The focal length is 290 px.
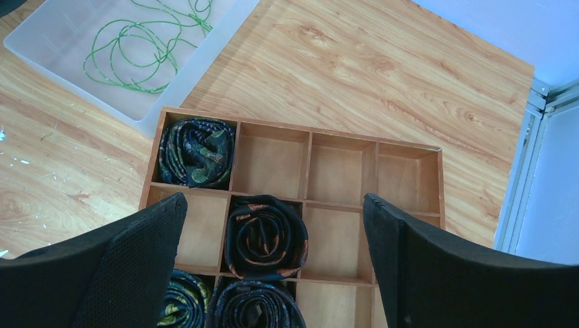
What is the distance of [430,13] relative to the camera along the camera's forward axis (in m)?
0.487

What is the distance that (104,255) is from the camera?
0.082m

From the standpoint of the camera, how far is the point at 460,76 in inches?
18.29

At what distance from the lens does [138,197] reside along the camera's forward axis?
346 mm

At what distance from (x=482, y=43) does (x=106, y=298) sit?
60.5 cm

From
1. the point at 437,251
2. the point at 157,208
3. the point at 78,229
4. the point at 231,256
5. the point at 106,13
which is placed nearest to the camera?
the point at 437,251

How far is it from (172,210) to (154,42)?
0.341 meters

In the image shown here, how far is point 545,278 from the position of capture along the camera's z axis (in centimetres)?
4.6

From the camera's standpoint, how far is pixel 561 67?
47.8 cm

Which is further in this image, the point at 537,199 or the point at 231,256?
the point at 537,199

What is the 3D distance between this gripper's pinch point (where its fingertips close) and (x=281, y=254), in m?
0.167

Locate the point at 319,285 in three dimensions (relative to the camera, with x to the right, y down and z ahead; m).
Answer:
(0.039, 0.147, 0.350)

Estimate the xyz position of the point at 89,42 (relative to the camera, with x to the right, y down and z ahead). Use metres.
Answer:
(-0.258, -0.157, 0.381)

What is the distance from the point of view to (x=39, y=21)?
0.330m

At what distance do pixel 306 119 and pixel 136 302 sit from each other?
0.333 meters

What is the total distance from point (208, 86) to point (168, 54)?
0.069m

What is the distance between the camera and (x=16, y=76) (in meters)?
0.357

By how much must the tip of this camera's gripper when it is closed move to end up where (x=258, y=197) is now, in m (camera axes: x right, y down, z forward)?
(-0.023, 0.016, 0.154)

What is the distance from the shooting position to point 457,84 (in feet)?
1.509

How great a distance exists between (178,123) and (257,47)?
0.565ft

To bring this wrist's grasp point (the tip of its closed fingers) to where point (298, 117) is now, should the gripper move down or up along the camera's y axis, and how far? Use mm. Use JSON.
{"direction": "up", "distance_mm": 81}

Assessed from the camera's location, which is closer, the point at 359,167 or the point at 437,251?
the point at 437,251

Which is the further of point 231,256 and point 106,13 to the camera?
point 106,13

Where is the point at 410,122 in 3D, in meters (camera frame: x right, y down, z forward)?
(0.181, -0.058, 0.430)

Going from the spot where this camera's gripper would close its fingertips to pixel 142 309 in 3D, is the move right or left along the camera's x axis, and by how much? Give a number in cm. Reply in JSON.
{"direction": "left", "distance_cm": 4.6}

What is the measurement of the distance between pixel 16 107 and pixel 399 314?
45.4cm

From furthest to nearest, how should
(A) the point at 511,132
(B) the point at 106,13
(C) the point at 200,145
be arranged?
(A) the point at 511,132 → (B) the point at 106,13 → (C) the point at 200,145
